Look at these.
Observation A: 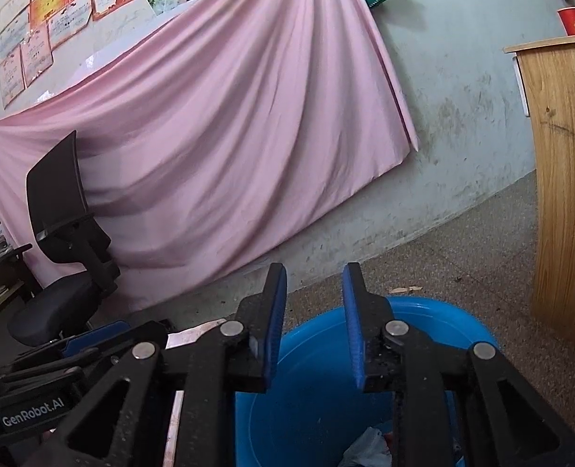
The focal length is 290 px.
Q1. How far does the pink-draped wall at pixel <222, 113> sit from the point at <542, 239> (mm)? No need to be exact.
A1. approximately 1049 millimetres

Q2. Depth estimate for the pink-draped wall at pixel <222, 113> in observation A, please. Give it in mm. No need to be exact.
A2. approximately 942 millimetres

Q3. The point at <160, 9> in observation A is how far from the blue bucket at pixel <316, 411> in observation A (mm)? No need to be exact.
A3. approximately 1329 millimetres

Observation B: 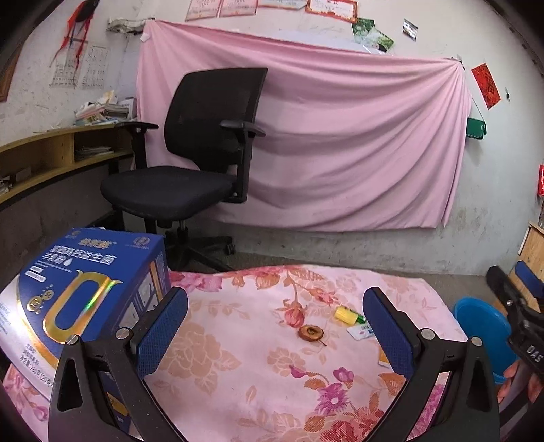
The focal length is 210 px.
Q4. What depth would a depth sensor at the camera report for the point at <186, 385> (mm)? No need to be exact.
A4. approximately 121 millimetres

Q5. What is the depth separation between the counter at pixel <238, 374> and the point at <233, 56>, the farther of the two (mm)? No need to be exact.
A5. approximately 571 millimetres

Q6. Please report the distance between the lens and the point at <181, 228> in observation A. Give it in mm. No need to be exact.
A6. approximately 1050 millimetres

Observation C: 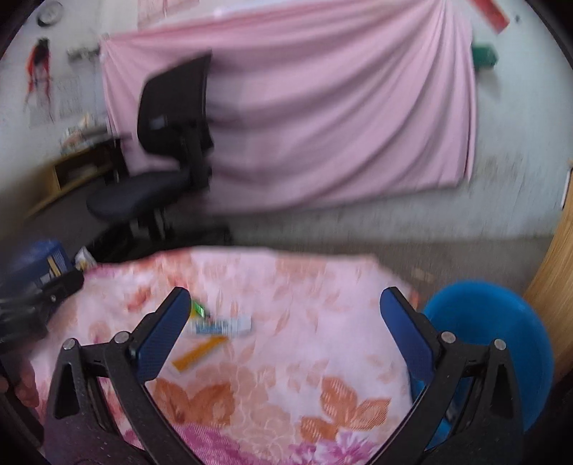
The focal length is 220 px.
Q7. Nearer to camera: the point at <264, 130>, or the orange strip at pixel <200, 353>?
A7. the orange strip at pixel <200, 353>

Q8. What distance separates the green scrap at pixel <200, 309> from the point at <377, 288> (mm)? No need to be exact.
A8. approximately 203 millimetres

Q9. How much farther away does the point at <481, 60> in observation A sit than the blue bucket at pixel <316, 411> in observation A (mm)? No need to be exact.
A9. approximately 649 millimetres

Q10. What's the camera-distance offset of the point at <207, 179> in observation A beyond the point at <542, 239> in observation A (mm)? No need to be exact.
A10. approximately 524 millimetres

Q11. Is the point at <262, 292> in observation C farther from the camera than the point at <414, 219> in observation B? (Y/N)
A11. N

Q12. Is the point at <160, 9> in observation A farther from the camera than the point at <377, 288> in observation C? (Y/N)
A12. Y

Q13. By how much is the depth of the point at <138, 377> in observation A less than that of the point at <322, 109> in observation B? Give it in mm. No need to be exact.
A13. 781 millimetres

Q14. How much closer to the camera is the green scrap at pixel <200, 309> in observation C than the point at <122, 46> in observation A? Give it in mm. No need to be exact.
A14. 612 millimetres

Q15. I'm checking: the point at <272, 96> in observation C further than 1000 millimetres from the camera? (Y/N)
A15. N

